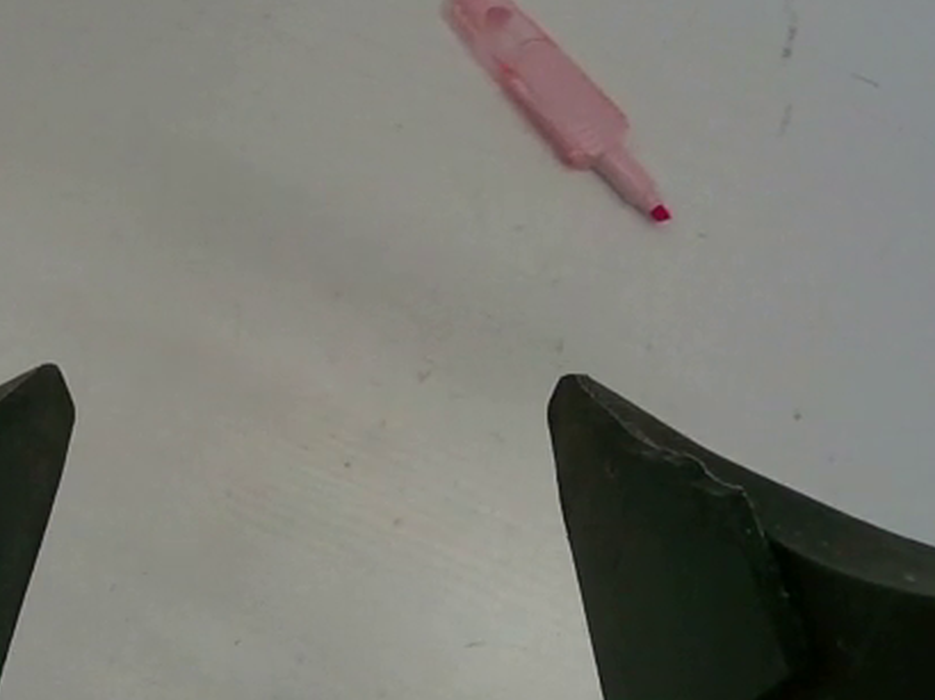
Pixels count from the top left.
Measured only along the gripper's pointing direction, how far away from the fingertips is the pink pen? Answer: It's 18 centimeters.
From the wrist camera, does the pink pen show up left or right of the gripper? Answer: Going by the photo, right.
